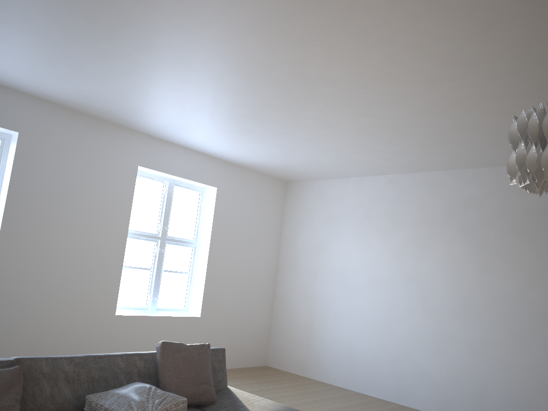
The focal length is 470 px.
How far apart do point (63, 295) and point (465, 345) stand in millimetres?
4293

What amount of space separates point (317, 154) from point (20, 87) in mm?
3165

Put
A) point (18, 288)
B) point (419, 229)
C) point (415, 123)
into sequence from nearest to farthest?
point (415, 123)
point (18, 288)
point (419, 229)

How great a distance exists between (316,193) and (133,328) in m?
3.14

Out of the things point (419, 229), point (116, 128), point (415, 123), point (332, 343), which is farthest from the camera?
point (332, 343)

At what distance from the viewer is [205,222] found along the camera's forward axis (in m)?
6.41

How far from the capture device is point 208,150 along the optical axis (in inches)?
235

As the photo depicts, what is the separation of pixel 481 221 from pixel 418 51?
2935 mm

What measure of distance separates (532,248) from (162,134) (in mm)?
4190

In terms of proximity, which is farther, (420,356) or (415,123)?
(420,356)

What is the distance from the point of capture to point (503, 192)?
17.0 feet

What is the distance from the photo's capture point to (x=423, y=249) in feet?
18.7

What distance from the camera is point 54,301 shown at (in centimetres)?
480

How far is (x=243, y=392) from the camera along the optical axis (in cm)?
329

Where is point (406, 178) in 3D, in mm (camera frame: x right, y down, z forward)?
(1684, -437, 6007)

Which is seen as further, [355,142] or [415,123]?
[355,142]

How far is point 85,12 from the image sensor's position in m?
2.94

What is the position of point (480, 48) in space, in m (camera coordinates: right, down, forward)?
(1.24, -0.99, 2.85)

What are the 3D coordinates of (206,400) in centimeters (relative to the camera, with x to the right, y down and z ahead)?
(-43, 120, 304)

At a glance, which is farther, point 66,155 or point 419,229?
point 419,229

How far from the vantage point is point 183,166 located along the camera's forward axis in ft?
19.6

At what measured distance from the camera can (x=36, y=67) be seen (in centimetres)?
392

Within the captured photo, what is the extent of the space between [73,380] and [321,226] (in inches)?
182
